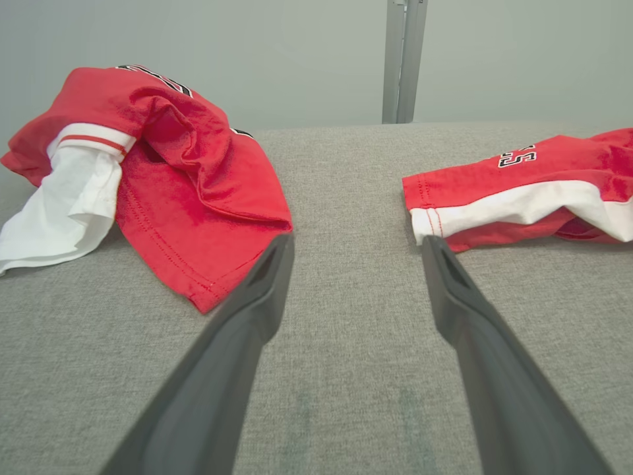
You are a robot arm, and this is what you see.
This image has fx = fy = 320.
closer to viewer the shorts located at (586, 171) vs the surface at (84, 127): shorts located at (586, 171)
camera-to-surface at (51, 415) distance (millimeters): 160
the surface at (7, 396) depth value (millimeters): 168
